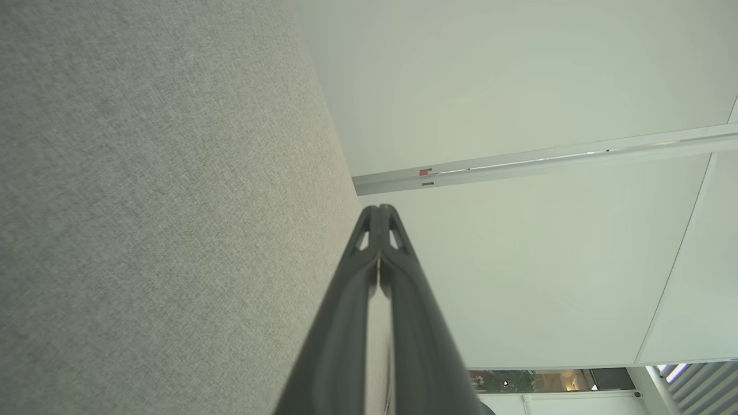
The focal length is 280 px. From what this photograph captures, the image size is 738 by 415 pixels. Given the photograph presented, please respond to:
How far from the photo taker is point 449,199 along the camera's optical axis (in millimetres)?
825

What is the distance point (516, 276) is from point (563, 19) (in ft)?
2.39

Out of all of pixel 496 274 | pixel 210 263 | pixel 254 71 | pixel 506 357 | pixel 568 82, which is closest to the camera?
pixel 210 263

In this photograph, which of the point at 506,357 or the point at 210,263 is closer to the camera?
the point at 210,263

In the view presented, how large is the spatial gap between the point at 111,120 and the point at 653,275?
128.1 centimetres

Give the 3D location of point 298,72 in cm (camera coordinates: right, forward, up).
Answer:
(-8.5, 34.3, 15.4)

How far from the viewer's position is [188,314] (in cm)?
17.1

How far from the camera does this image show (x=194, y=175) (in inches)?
7.14

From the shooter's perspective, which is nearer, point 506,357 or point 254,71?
point 254,71

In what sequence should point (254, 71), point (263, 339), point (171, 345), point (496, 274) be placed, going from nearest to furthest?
point (171, 345) → point (263, 339) → point (254, 71) → point (496, 274)

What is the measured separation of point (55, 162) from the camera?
0.12 metres

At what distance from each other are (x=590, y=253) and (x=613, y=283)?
16.0 centimetres

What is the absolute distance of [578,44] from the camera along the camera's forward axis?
588 mm

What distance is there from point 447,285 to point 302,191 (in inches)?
32.14

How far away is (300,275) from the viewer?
0.942ft

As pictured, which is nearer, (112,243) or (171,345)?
(112,243)

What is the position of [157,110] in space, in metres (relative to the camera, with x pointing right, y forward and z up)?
(-0.124, 0.161, 0.051)

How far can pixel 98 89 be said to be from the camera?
13.2 cm

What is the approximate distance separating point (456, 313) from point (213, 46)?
1095 mm

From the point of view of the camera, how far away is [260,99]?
257mm

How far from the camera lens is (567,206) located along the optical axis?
77.1cm

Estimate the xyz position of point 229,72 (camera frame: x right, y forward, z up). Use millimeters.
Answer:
(-110, 221, 100)

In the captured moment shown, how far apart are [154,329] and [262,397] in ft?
0.40
